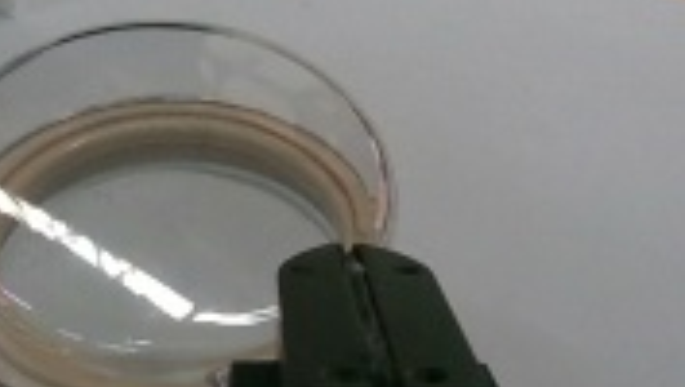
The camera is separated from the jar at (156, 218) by 14.1 cm.
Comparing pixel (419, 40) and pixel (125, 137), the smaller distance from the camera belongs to pixel (125, 137).
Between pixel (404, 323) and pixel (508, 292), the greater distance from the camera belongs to pixel (508, 292).
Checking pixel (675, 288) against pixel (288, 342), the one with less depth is pixel (288, 342).
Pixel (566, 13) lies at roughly 41.9 cm from the camera.
